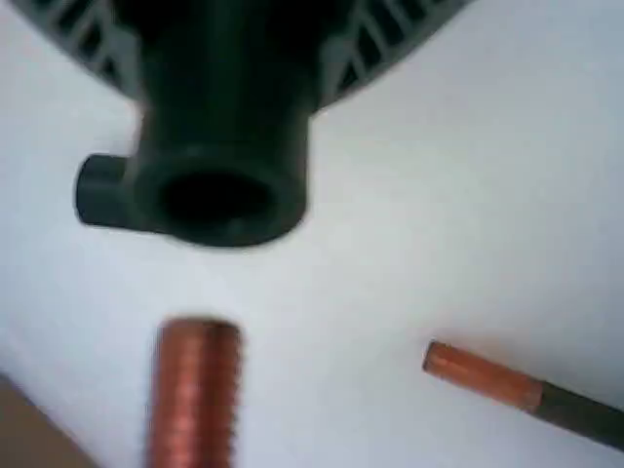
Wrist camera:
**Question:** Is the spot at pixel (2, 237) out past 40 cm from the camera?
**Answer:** No

